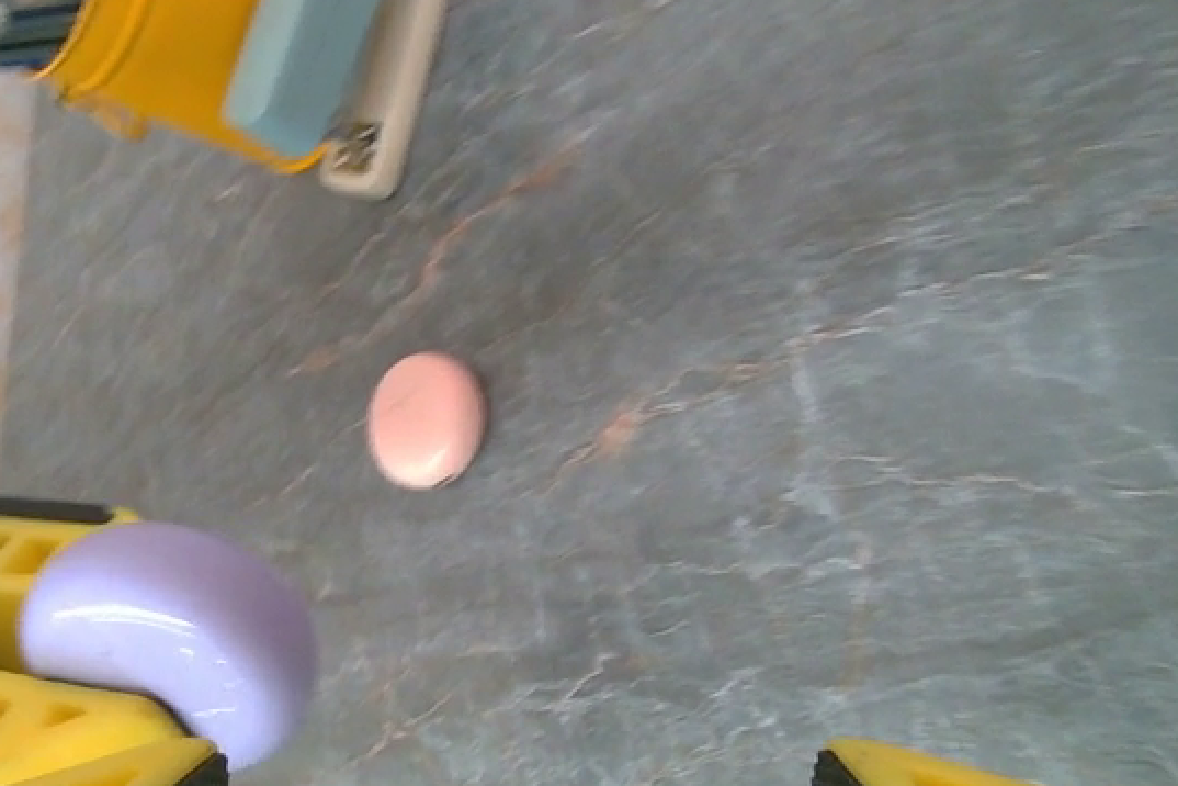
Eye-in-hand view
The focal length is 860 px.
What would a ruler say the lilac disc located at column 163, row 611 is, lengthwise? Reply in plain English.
The estimate for the length of the lilac disc located at column 163, row 611 is 4.6cm.
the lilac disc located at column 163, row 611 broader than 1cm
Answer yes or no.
yes
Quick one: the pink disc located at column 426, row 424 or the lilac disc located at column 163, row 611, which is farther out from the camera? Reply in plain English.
As for the lilac disc located at column 163, row 611 and the pink disc located at column 426, row 424, the farther away is the pink disc.
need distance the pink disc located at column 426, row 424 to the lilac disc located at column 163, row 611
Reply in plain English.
The pink disc located at column 426, row 424 and the lilac disc located at column 163, row 611 sit about 17.8cm from each other.
